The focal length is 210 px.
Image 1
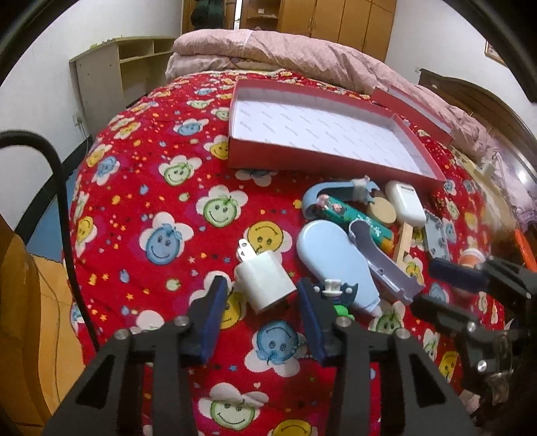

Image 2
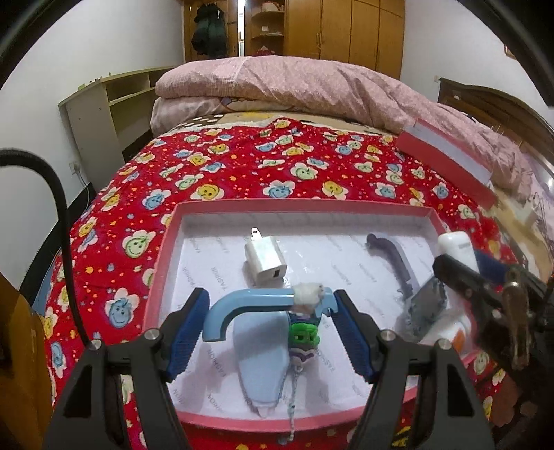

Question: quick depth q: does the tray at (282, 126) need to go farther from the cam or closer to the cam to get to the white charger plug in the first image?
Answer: closer

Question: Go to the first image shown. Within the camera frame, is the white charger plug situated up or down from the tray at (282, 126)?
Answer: down

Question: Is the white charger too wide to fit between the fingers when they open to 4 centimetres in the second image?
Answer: no

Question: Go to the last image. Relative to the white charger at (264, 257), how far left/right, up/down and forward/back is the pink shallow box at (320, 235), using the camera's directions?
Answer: right 5.4 centimetres, then up 1.7 centimetres, then forward 4.4 centimetres

